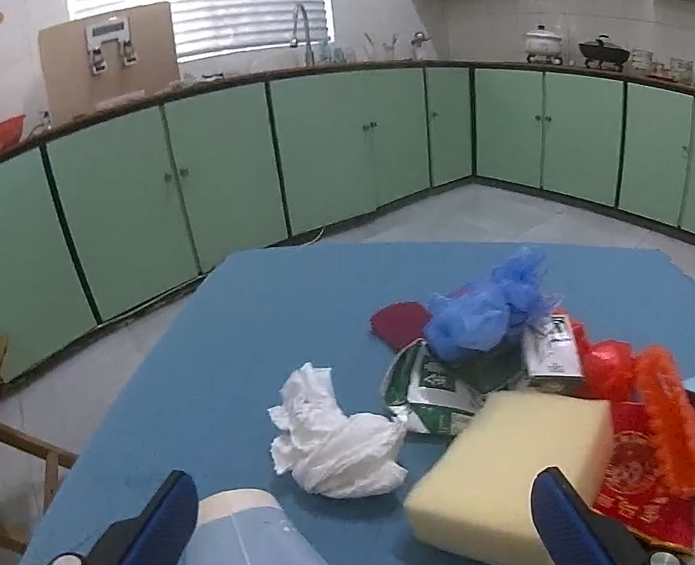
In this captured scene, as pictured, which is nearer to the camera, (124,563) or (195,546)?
(124,563)

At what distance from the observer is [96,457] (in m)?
0.266

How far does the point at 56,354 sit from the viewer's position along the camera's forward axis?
1.317m

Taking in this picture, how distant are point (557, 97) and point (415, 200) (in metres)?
0.961

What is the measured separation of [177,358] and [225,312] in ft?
0.252

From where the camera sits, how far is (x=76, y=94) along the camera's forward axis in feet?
4.172

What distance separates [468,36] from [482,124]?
0.860 m

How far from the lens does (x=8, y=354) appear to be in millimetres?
1153

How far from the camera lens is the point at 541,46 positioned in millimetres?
2047

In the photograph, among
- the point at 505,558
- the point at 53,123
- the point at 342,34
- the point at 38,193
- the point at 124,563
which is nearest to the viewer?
the point at 124,563

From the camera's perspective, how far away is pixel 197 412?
302 mm

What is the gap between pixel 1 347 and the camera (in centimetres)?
67.4

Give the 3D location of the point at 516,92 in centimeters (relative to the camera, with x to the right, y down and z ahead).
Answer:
(89.3, -106.5, 211.6)

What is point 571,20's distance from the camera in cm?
206.8

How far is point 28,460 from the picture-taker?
889mm

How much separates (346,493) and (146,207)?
143.7cm

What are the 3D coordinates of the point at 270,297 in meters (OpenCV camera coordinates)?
(-0.079, 0.015, 0.447)

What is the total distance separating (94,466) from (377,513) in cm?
20.7

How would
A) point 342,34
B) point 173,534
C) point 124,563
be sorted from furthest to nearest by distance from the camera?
point 342,34 > point 173,534 > point 124,563

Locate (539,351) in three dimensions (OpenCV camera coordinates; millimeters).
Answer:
(115, 39, 243)

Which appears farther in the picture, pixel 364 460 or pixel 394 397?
pixel 394 397

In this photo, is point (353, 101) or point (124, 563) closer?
point (124, 563)

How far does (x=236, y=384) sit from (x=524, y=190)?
2.367 m
